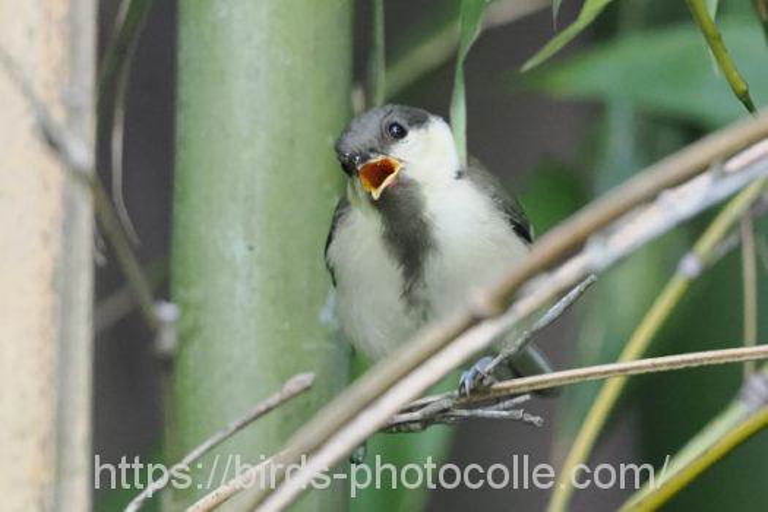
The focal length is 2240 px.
Q1. Depth check: which is nearer the camera, the green leaf @ (660, 72) or the twig @ (749, 285)?
A1. twig

Q2. Measure the width of the bird @ (419, 233) from the image. Give it in inches. Just the number.
A2. 2.0

Q3. I'm about to grab the green leaf @ (660, 72). How wide is it (inches)? Just the number.
A3. 0.9

